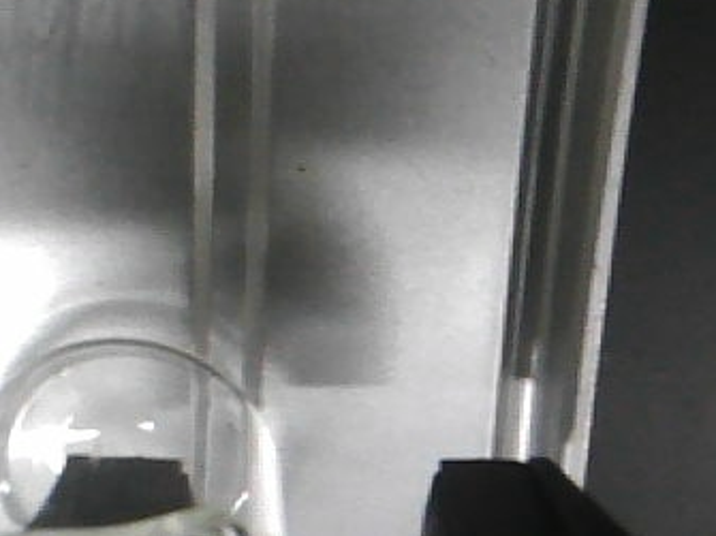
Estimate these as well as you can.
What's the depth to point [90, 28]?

roughly 14.0 cm

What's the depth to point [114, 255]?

roughly 14.8 cm

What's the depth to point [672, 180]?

roughly 15.8 cm

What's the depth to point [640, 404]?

roughly 16.8 cm

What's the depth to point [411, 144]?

roughly 14.8 cm

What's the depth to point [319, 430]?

roughly 15.8 cm

